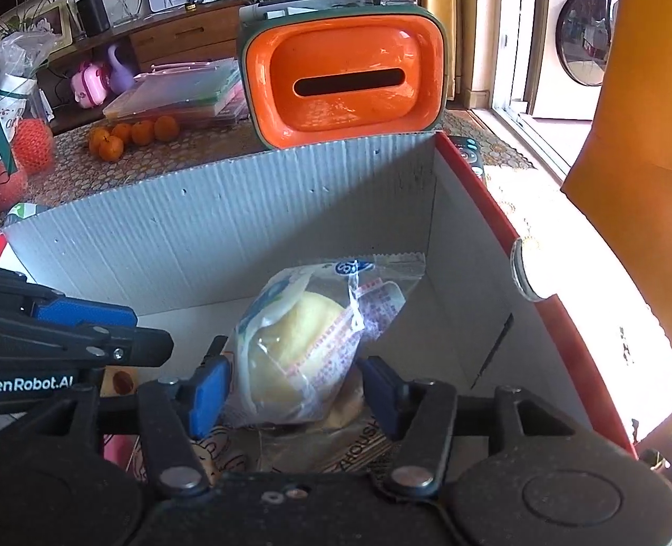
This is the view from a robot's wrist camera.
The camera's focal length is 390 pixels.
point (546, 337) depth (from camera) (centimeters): 13
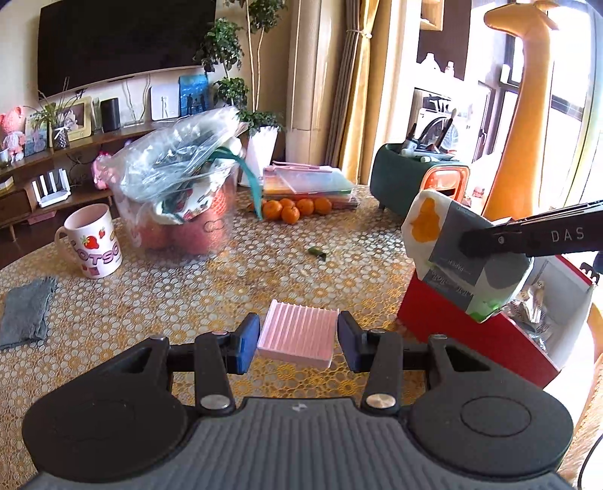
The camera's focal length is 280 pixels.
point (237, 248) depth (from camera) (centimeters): 46
